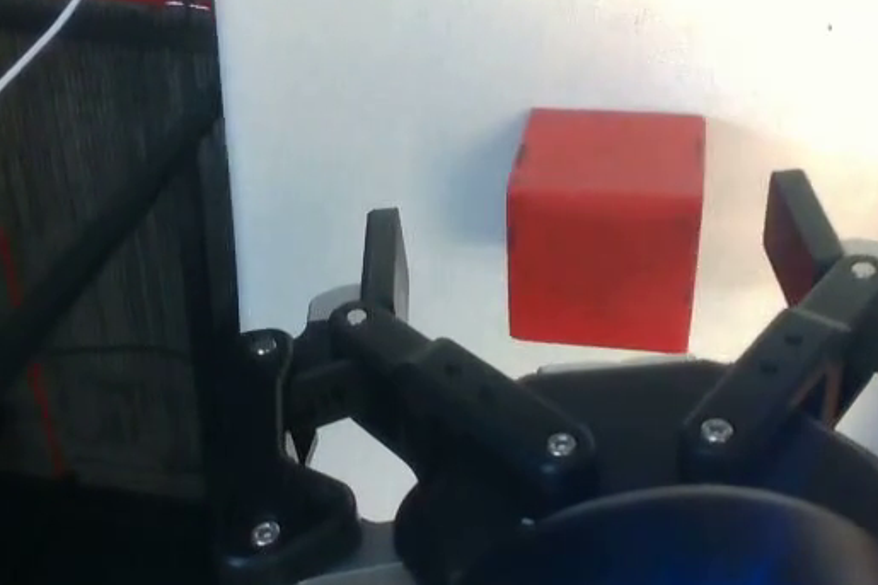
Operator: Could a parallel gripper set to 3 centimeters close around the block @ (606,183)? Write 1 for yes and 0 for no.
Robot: 0
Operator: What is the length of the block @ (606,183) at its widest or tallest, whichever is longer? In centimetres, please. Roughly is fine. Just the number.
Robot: 7
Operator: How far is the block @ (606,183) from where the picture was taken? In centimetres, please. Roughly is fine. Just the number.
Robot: 26
